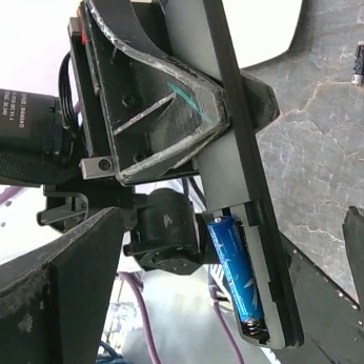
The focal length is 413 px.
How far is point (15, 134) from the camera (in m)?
0.255
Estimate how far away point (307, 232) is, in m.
0.439
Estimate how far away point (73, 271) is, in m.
0.105
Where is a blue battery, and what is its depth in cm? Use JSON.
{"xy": [237, 266], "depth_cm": 16.1}
